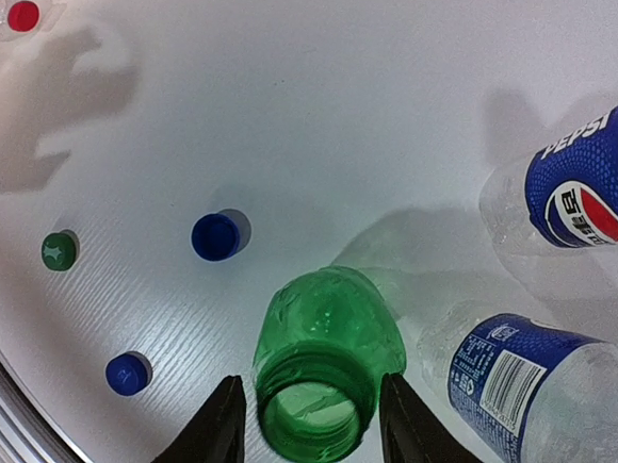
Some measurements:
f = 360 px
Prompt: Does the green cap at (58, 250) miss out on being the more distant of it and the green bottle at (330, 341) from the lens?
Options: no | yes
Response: no

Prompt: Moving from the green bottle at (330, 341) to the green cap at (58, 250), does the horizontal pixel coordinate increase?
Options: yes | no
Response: no

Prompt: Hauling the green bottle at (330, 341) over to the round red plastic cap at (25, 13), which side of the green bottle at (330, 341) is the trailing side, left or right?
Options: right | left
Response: right

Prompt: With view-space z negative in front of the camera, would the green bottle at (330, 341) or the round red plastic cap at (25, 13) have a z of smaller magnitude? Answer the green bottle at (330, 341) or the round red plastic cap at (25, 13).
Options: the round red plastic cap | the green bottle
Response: the green bottle

